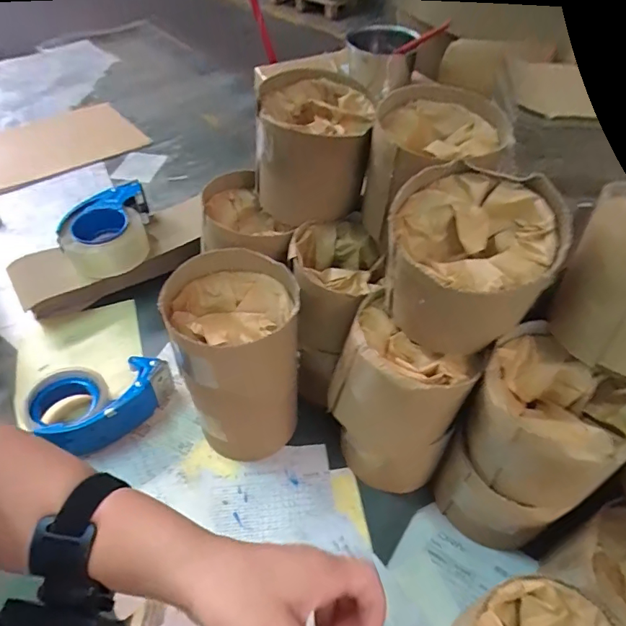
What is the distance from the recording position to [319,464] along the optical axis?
20.79 inches

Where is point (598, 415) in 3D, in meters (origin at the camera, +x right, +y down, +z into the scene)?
(0.226, 0.081, 0.365)

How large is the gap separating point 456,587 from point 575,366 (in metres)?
0.246

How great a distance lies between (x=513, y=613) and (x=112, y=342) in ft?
1.781

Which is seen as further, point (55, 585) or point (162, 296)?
point (162, 296)

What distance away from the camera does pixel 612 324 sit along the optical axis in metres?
0.326

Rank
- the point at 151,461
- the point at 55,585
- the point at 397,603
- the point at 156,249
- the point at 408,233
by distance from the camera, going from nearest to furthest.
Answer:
the point at 55,585 < the point at 408,233 < the point at 397,603 < the point at 151,461 < the point at 156,249

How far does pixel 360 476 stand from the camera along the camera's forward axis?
1.703 ft

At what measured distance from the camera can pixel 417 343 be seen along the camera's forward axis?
15.93 inches

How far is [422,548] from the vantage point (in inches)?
18.48

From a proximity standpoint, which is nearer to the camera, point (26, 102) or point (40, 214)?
point (40, 214)

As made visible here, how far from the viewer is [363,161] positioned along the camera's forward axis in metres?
0.454

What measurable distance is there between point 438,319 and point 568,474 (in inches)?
5.74

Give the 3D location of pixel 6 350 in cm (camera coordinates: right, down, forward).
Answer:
(-41.3, 5.0, 62.2)

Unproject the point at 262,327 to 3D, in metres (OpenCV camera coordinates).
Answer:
(-0.047, 0.014, 0.427)

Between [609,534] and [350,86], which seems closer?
[609,534]

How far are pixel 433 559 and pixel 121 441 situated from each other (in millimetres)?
367

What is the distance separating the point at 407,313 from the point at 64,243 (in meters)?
0.534

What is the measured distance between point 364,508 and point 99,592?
284mm

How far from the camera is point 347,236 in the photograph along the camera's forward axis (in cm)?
50.0

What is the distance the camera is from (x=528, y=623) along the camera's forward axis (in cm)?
35.1

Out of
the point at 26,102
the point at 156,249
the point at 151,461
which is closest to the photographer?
the point at 151,461

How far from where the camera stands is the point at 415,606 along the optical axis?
0.440 meters
